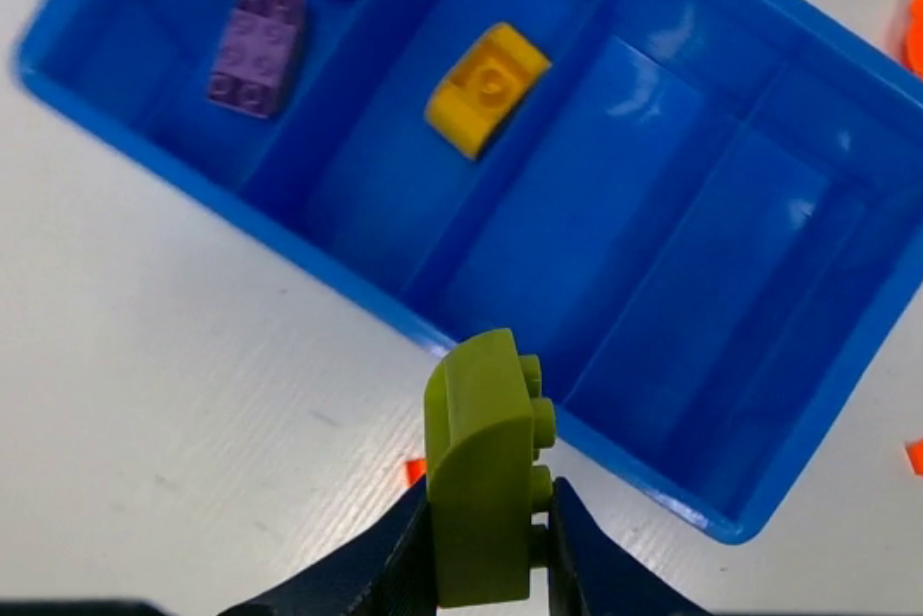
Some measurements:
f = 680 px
Question: For the yellow lego @ (502, 64), is its width over 8cm? (Y/N)
Answer: N

Question: I need the length of the yellow lego @ (502, 64). Measure in cm.
Answer: 5.9cm

Question: How long does the lime green lego @ (487, 414) measure from end to end (cm)?
Answer: 5.5cm

Question: How far is the purple lego @ (261, 42) from me, looking through this camera (cm)?
Answer: 32.0cm

Question: Which one is farther, camera-wise: the lime green lego @ (487, 414) or the blue tray?
Answer: the blue tray

Question: The yellow lego @ (502, 64) is how far from the camera (cm)?
Answer: 32.2cm

